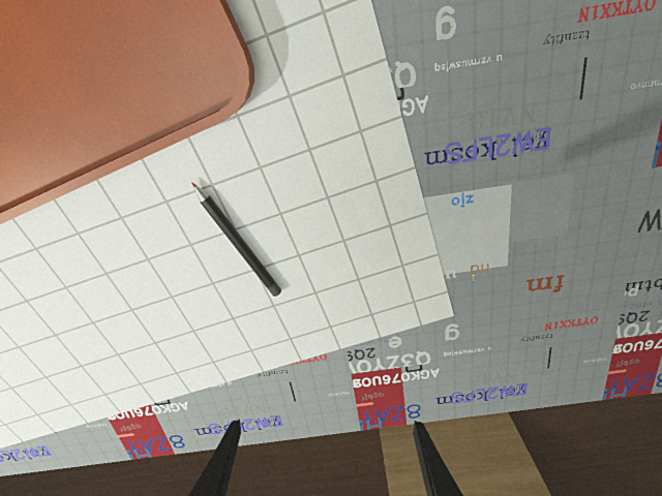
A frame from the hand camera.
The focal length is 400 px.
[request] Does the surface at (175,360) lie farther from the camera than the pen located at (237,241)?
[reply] Yes.
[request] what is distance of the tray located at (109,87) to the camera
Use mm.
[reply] 206 mm.
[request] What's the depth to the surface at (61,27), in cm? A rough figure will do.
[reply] 19 cm.
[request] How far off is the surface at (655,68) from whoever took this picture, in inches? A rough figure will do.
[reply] 8 in.
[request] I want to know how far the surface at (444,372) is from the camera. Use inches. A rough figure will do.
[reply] 12 in.
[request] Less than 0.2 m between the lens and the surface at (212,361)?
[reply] No.
